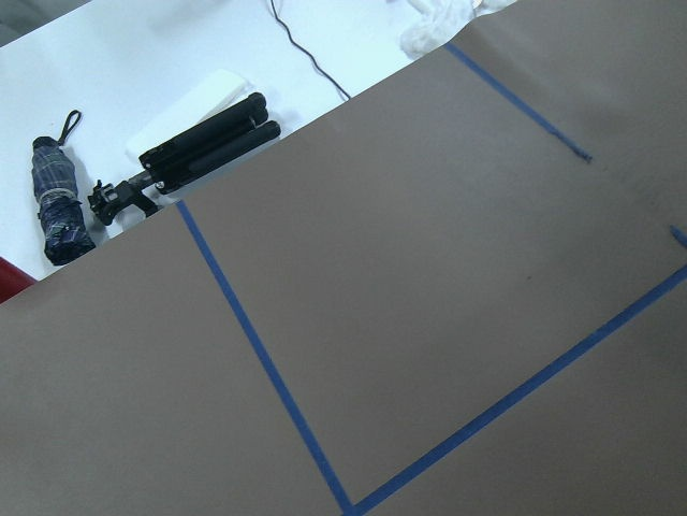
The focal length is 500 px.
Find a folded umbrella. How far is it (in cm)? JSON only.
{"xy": [59, 210], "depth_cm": 69.4}
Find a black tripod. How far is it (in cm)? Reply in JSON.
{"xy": [199, 151], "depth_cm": 70.3}
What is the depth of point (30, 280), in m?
0.607
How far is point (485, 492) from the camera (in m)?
0.414
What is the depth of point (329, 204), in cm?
57.0
